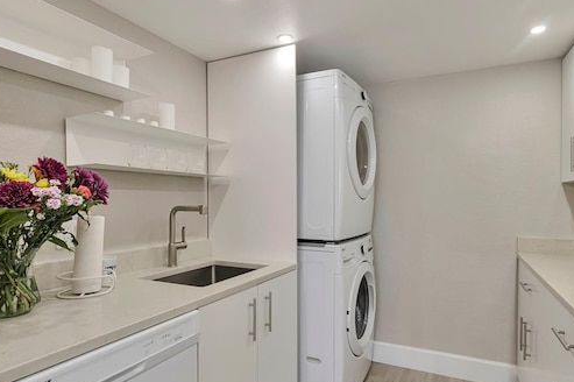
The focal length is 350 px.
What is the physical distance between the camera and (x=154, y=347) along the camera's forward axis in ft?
3.77

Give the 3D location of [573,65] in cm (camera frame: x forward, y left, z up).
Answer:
(189, -167, 73)

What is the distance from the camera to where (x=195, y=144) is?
2.22 metres

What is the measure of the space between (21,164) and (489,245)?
2.68 metres

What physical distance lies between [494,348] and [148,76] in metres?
2.84

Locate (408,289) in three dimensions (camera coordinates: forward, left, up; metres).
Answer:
(2.59, -0.94, -0.76)

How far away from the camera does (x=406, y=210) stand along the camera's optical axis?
2.61 meters

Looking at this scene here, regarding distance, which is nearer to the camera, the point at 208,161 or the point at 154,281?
the point at 154,281

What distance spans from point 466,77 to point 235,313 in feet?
7.35

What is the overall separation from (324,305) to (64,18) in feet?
5.98

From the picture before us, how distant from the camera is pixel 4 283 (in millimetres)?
1143

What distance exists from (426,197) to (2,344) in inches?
95.7

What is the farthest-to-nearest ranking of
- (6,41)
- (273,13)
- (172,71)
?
(172,71), (273,13), (6,41)

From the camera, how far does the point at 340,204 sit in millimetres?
2015

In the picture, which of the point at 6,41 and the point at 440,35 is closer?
the point at 6,41

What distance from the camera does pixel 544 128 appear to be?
2.19 m

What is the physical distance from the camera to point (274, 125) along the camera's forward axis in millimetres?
2115

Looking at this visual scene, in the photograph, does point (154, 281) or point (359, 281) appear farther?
point (359, 281)

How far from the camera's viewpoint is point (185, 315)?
50.3 inches

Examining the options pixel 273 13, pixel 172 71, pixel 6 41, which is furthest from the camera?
pixel 172 71

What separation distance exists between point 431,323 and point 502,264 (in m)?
0.67

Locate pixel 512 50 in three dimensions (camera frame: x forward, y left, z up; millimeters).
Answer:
(2062, -1411, 875)

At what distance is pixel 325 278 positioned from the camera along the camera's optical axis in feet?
6.58
